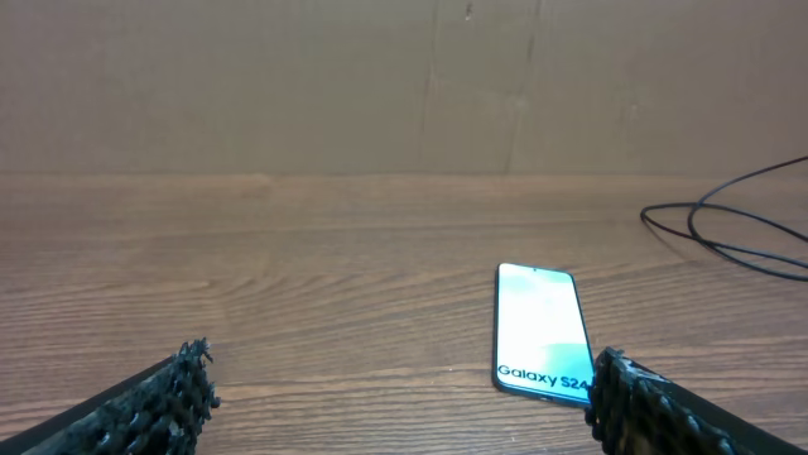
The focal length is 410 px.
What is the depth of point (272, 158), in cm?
58.8
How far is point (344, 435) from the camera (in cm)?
25.8
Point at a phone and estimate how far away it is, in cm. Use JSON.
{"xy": [543, 354], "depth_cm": 31.5}
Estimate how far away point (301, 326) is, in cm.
33.6
